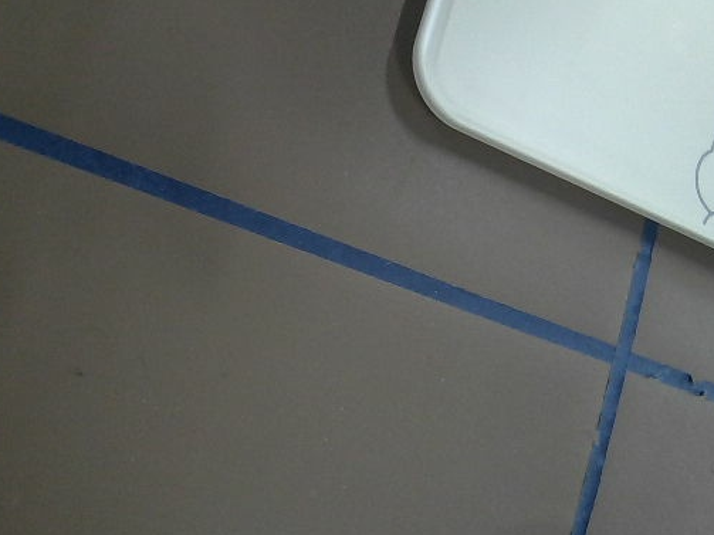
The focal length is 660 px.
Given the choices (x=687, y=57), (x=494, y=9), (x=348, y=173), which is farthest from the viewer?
(x=687, y=57)

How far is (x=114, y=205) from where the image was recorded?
27.0 centimetres

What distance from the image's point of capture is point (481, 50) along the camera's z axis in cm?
32.9

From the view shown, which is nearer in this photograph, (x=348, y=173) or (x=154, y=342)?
(x=154, y=342)

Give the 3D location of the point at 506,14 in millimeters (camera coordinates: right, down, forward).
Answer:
(74, -126, 336)

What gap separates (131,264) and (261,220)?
58 mm

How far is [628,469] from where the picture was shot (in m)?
0.346

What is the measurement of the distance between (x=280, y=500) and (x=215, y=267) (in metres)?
0.105

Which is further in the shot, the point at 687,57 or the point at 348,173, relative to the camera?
the point at 687,57

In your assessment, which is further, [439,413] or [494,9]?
[494,9]

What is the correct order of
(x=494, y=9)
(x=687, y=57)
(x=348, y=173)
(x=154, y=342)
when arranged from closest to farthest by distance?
(x=154, y=342) < (x=348, y=173) < (x=494, y=9) < (x=687, y=57)

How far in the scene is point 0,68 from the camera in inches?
10.22

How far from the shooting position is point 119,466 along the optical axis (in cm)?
26.2

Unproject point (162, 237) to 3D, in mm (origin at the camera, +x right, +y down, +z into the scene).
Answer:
(-81, -12, 275)

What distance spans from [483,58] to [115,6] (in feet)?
0.559

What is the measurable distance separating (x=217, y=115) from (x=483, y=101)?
12.9cm

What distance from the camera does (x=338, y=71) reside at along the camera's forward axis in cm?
30.8

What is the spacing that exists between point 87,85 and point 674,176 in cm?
29.7

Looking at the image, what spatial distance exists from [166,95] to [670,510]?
33.0 centimetres

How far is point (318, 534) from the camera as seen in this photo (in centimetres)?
28.7

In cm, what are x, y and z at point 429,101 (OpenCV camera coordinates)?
(3.4, -7.8, 31.6)

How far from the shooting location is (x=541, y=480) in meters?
0.328

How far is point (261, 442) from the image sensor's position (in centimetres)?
28.2
